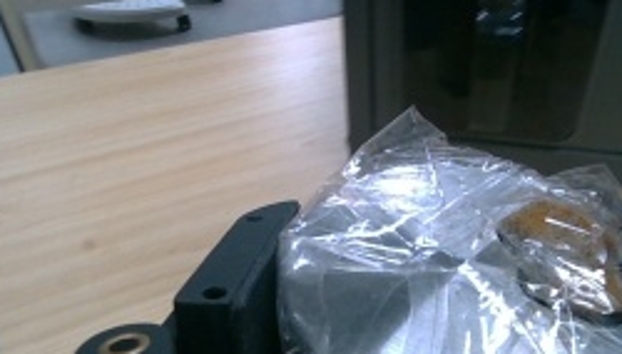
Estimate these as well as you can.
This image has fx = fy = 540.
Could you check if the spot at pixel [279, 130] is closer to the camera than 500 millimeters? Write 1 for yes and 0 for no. 1
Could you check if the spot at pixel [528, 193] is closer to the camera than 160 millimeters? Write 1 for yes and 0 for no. 1
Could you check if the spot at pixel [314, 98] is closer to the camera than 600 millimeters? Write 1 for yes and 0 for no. 1
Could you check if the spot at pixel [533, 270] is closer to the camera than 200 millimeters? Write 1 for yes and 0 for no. 1
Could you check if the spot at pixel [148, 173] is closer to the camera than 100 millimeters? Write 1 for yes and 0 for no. 0
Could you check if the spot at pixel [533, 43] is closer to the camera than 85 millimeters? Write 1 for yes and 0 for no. 0
